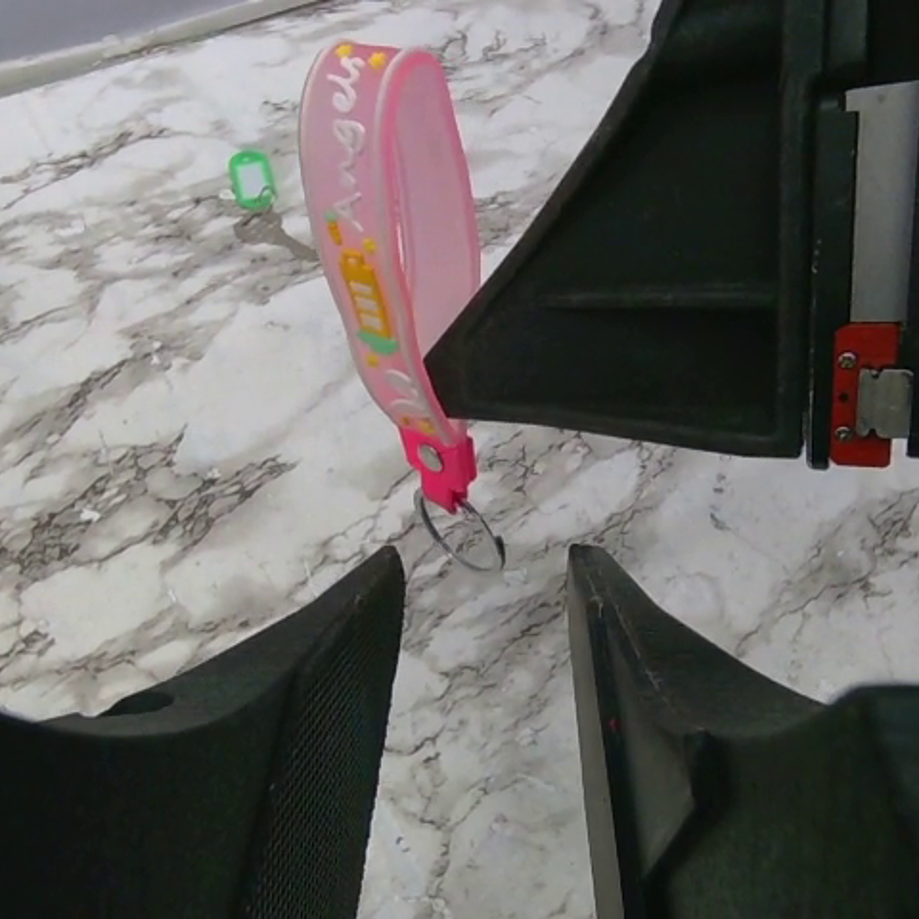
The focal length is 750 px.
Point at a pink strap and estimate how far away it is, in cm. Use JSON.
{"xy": [385, 167], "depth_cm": 12.2}
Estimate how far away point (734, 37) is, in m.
0.106
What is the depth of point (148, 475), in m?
0.346
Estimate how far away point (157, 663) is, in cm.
30.6
